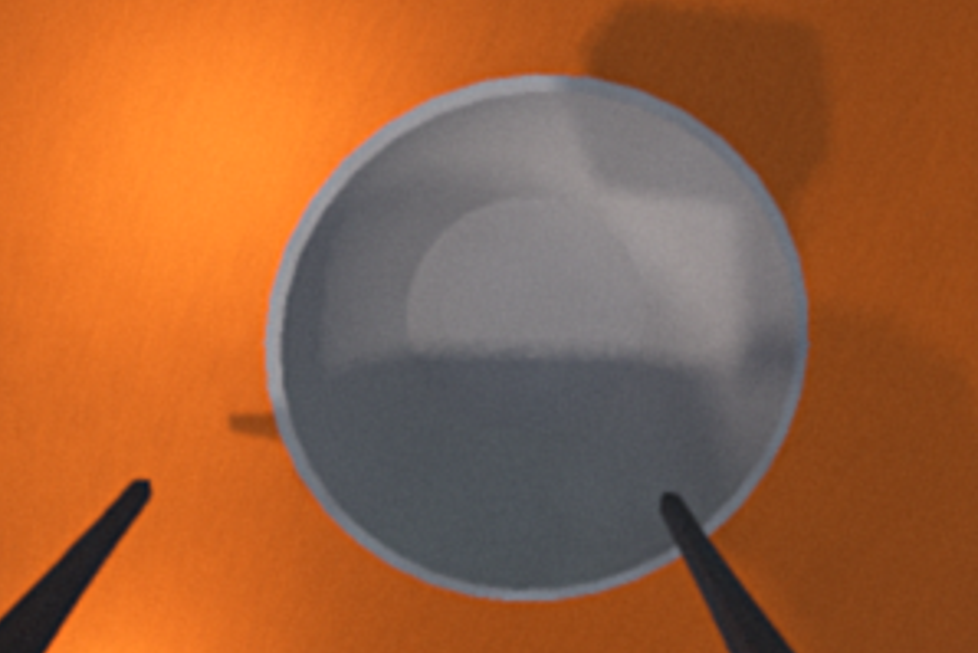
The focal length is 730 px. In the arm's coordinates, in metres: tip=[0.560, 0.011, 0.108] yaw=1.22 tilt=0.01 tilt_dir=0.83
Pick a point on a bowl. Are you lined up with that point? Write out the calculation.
Bowl: at (536, 336)
Spot straight below the gripper: (405, 452)
Offset right in the image ≈ 0.030 m
Offset up in the image ≈ 0.026 m
Image right, in the arm's axes = (cos(yaw), sin(yaw)) = (cos(1.22), sin(1.22)) = (0.344, 0.939)
Image up, in the arm's axes = (-sin(yaw), cos(yaw)) = (-0.939, 0.344)
Move = offset right × image right + offset up × image up = 0.030 × (0.344, 0.939) + 0.026 × (-0.939, 0.344) = (-0.014, 0.037) m
Goal = tip + move = (0.560, 0.011) + (-0.014, 0.037) = (0.546, 0.048) m
Length of the move = √((-0.014)² + 0.037²) = 0.040 m
Lined up (within 0.02 m)? 0.040 ≥ 0.02, so no
